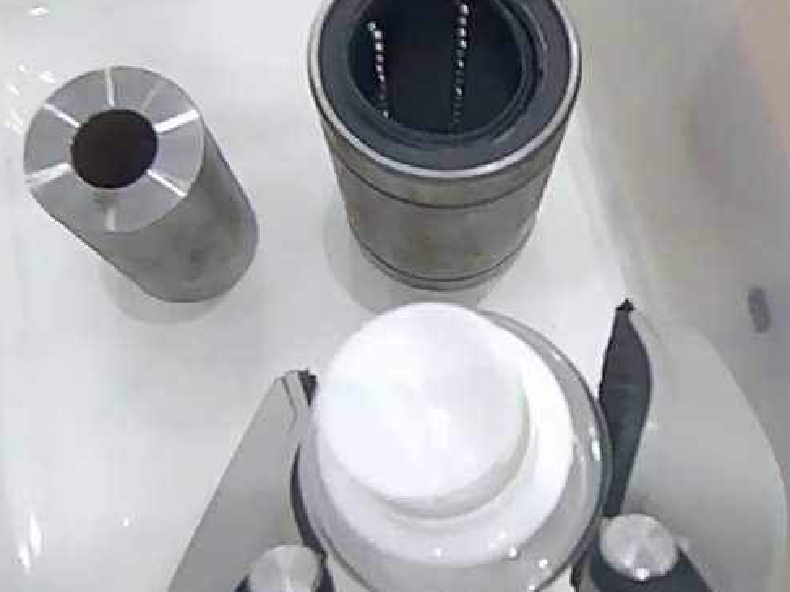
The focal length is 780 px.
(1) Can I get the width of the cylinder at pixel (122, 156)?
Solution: Best guess: 0.035 m.
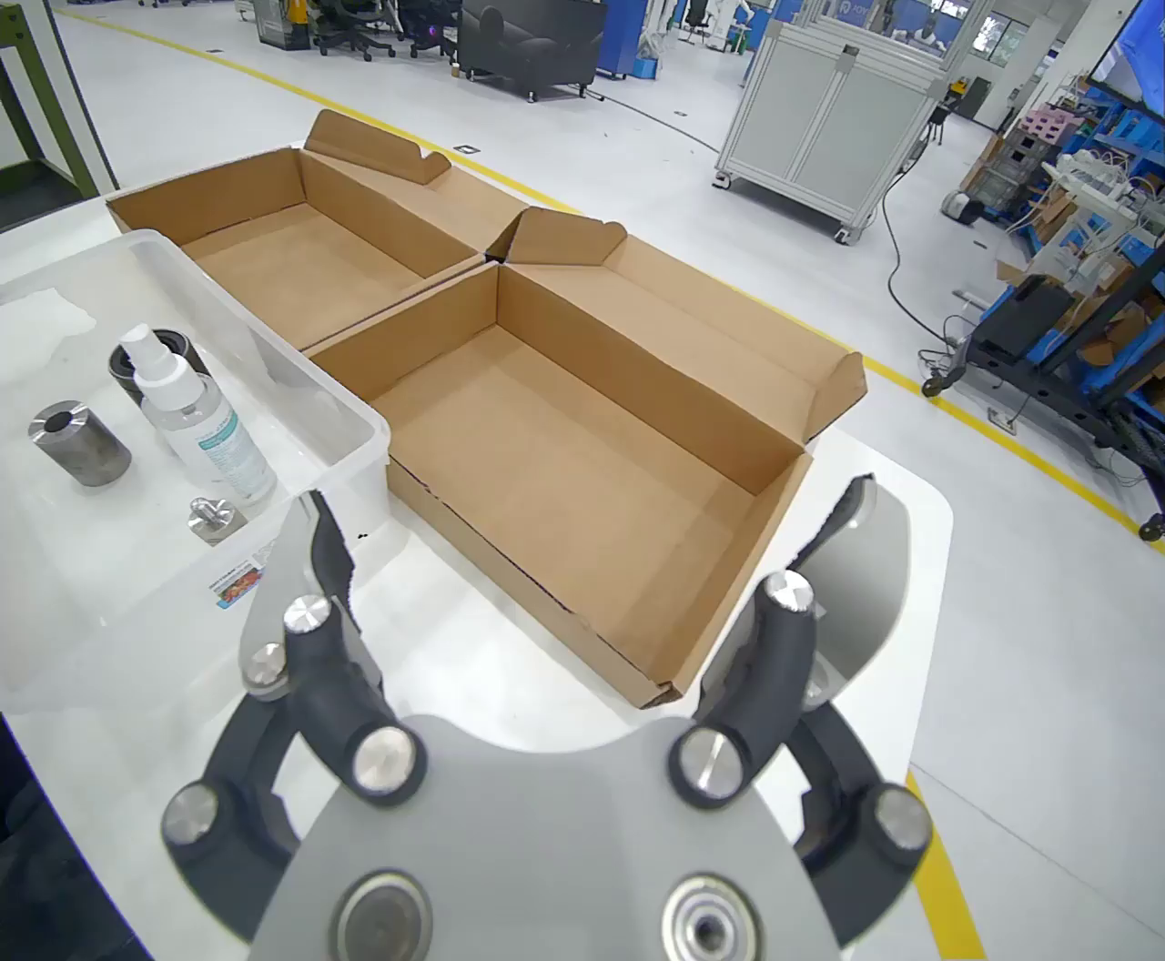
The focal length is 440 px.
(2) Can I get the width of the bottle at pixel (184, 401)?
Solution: Best guess: 0.041 m.
